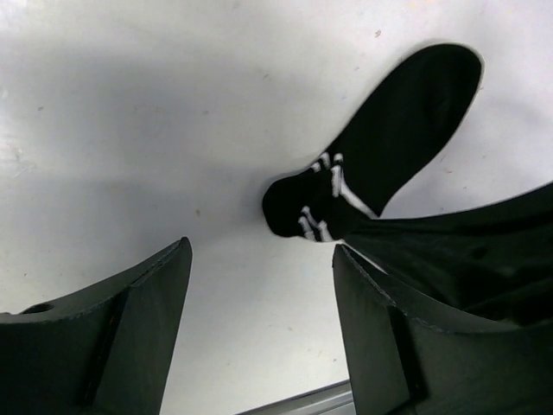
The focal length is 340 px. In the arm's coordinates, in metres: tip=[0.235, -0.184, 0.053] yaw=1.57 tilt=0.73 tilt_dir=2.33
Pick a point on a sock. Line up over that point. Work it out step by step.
Sock: at (409, 117)
Where the gripper would land: (220, 214)
Error right in the picture ≈ 0.138 m
Error up in the picture ≈ 0.044 m
Picture right, in the arm's axes = (cos(yaw), sin(yaw)) = (cos(1.57), sin(1.57)) = (0.001, 1.000)
Picture up, in the arm's axes = (-sin(yaw), cos(yaw)) = (-1.000, 0.001)
Move = error right · picture right + error up · picture up = 0.138 · (0.001, 1.000) + 0.044 · (-1.000, 0.001) = (-0.044, 0.138) m
Target = tip + move = (0.235, -0.184) + (-0.044, 0.138) = (0.191, -0.046) m
Distance to move = √((-0.044)² + 0.138²) = 0.145 m
Lined up before the move (within 0.02 m)? 0.145 ≥ 0.02, so no
